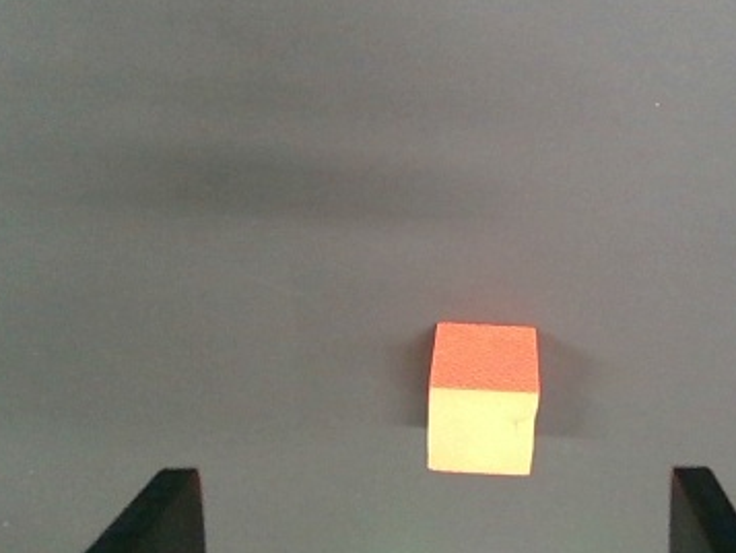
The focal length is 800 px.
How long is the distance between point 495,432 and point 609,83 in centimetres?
20.1

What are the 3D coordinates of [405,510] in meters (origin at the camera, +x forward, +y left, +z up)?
(0.577, -0.028, -0.164)

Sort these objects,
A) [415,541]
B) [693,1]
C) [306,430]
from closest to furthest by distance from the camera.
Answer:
[693,1], [306,430], [415,541]

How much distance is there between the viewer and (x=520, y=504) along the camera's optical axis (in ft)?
1.83

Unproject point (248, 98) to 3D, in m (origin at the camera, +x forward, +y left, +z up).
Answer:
(0.427, 0.062, 0.095)

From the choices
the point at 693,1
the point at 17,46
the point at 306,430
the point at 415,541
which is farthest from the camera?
the point at 415,541

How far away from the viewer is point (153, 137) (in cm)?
44.8

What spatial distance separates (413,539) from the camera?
0.59 meters

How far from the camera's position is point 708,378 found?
48.1 cm

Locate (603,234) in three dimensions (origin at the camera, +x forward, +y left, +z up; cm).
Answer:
(43.8, -13.3, 2.4)

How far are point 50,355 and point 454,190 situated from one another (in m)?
0.29

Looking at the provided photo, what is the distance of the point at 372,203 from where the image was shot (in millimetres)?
449

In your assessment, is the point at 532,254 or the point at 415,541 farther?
the point at 415,541

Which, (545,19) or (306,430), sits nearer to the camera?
(545,19)

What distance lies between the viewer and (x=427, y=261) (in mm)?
464

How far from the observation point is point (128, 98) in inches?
17.22

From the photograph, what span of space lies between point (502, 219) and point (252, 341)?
0.18 metres

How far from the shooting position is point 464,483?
0.56m

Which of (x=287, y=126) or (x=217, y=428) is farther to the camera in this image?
(x=217, y=428)

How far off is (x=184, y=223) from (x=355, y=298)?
0.11 m

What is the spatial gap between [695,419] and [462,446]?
0.16 metres

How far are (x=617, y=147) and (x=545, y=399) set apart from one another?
17.7 centimetres

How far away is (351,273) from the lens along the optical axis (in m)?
0.48
